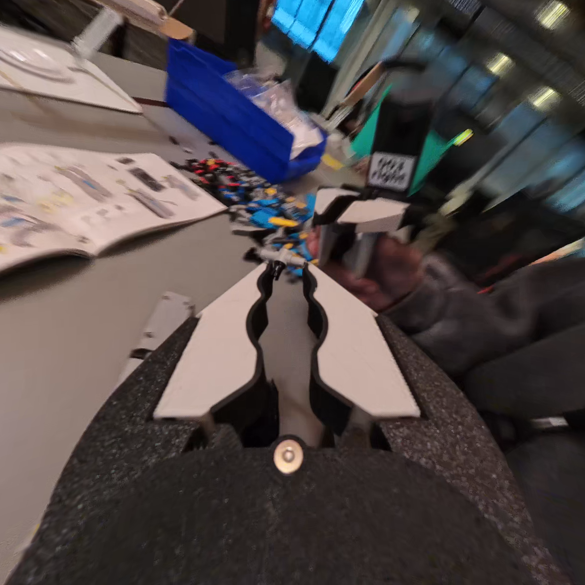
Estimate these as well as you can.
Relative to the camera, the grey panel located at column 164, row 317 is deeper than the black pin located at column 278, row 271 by 55 mm.
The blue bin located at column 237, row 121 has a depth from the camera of 456 mm.
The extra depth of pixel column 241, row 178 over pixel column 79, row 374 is 278 mm.
